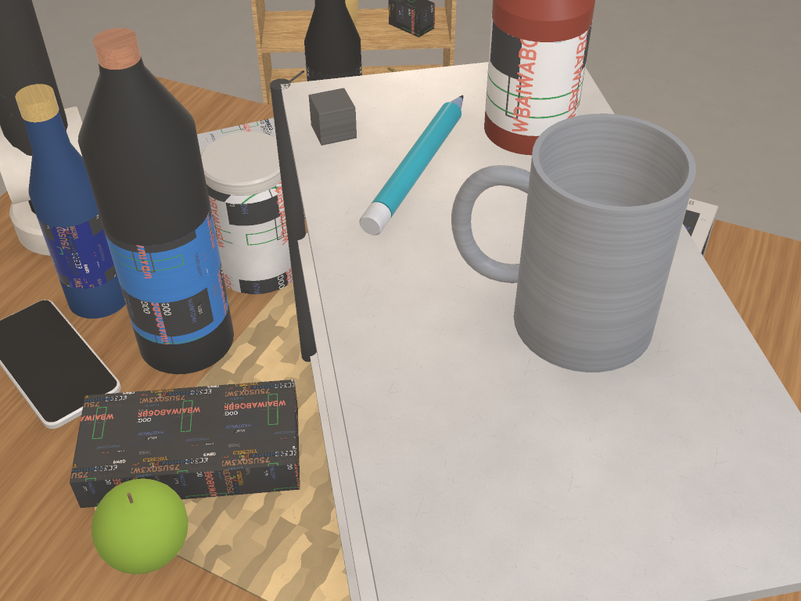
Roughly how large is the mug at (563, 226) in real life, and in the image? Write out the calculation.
Physical span ≈ 12.2 cm
Edges: (531, 349), (594, 114)
Span in pixels = √((594 - 531)² + (349 - 114)²) = 243 px
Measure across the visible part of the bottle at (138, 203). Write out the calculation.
Physical span ≈ 8.5 cm
Edges: (100, 215), (206, 184)
Span in pixels = √((206 - 100)² + (215 - 184)²) = 110 px
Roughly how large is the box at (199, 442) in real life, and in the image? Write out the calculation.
Physical span ≈ 17.6 cm
Edges: (75, 452), (298, 435)
Span in pixels = √((298 - 75)² + (452 - 435)²) = 224 px
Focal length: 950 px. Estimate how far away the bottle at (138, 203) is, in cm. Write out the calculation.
Depth = focal length · physical span / span in pixels = 950 · 8.5 / 110 = 73.4 cm
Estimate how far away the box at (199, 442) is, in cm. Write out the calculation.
Depth = focal length · physical span / span in pixels = 950 · 17.6 / 224 = 74.6 cm
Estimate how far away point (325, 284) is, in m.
0.53
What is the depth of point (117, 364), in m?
0.87
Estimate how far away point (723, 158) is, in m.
2.62
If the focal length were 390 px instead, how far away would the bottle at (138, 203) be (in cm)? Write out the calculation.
Depth = focal length · physical span / span in pixels = 390 · 8.5 / 110 = 30.1 cm
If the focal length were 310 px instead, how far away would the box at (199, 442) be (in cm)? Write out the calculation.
Depth = focal length · physical span / span in pixels = 310 · 17.6 / 224 = 24.4 cm
